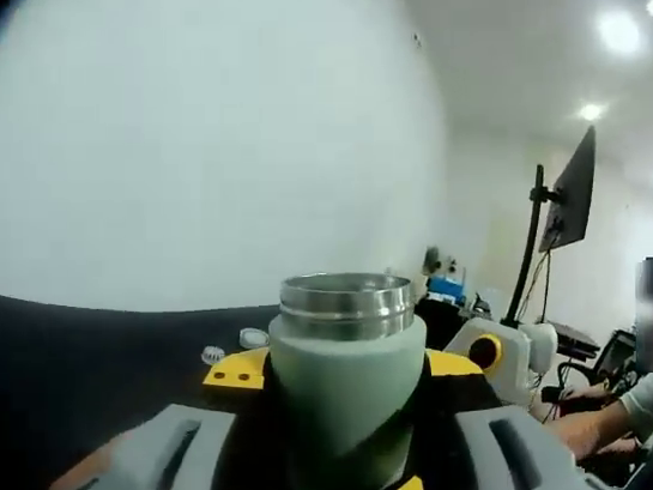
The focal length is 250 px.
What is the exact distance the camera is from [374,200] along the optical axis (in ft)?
3.666

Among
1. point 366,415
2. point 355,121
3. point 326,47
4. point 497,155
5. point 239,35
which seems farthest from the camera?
point 497,155

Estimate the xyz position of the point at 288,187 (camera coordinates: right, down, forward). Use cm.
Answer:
(-10.8, -16.0, 68.8)

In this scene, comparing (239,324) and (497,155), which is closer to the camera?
(239,324)

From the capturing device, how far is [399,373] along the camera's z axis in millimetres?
71

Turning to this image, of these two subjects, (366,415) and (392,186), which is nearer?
(366,415)

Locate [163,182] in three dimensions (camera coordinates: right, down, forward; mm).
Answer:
(-314, -116, 402)

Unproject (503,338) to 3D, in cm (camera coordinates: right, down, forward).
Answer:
(10.8, 5.9, 12.0)

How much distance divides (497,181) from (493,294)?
1.097 m

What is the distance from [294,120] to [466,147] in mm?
2246

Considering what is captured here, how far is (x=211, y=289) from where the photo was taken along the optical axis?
0.557 meters

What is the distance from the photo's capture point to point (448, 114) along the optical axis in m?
1.944

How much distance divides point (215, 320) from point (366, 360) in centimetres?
51.9

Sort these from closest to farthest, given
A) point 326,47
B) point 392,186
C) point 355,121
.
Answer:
point 326,47, point 355,121, point 392,186

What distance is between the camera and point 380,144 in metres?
1.048

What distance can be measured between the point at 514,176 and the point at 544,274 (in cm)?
99.2

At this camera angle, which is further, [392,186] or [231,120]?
[392,186]

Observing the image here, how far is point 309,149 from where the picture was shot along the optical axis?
716mm

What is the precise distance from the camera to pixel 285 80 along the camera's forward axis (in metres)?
0.565

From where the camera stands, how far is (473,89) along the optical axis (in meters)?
1.546

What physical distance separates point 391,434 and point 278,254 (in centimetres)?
67.0

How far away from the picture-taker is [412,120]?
4.227 ft

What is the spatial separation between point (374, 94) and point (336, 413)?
1.102m
